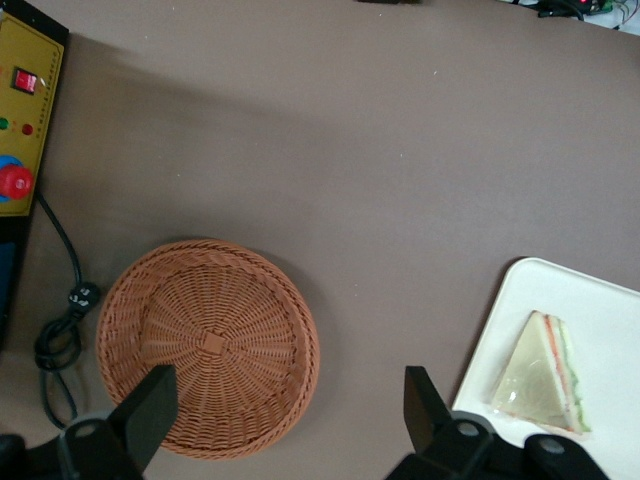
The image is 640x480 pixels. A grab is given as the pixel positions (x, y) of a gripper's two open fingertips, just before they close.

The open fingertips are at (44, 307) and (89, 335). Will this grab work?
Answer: Yes

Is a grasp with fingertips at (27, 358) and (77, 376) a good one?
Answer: No

